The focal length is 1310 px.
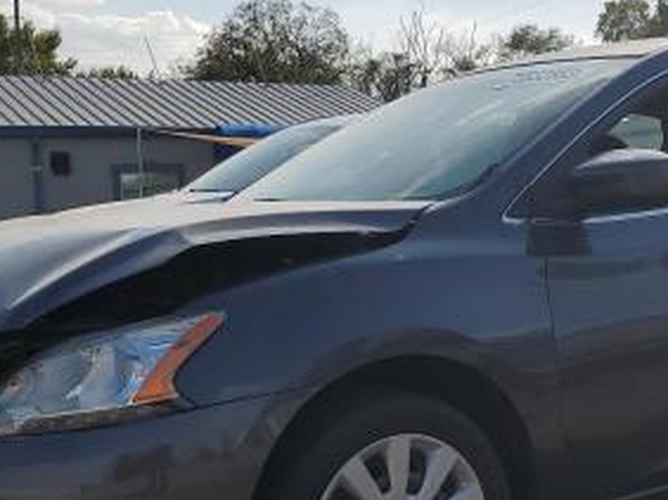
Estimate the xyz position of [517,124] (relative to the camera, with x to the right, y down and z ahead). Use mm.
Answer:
(566, -387, 4053)

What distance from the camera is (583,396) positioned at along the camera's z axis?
3.69m

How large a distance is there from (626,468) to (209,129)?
26.4 metres

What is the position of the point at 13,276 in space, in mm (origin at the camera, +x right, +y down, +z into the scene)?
(-823, 73, 3528)

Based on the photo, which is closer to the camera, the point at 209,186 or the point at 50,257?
the point at 50,257

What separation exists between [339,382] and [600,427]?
0.85 m

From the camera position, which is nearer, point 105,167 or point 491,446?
point 491,446

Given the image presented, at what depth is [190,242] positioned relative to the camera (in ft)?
11.1

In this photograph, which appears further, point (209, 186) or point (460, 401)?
point (209, 186)

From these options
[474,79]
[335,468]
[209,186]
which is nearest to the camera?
[335,468]

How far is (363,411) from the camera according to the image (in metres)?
3.36

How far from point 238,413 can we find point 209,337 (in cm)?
20

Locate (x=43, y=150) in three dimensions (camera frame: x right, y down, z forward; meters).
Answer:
(-5.97, -2.02, 28.56)

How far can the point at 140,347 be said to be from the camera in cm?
322

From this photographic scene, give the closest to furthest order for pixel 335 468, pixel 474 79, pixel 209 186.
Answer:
pixel 335 468
pixel 474 79
pixel 209 186

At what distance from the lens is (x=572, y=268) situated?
3.73 metres

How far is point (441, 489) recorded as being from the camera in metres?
3.49

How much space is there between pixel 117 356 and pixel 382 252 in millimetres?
758

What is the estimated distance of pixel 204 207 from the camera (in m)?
4.21

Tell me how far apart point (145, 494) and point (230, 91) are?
102 feet

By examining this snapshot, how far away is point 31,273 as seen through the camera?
11.5 feet

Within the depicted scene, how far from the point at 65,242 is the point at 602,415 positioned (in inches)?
62.0

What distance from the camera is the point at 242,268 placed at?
3.38 m
